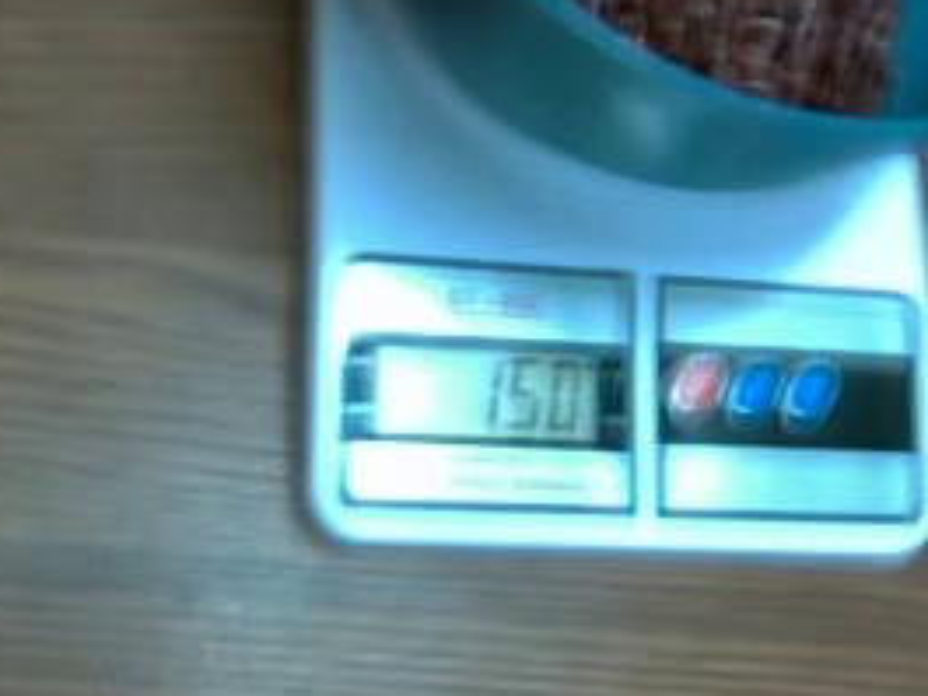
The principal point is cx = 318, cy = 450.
Prompt: What would the coordinates of the display be in the camera's reference frame (x right, y down, z forward), in mm?
Response: (31, -13, 252)

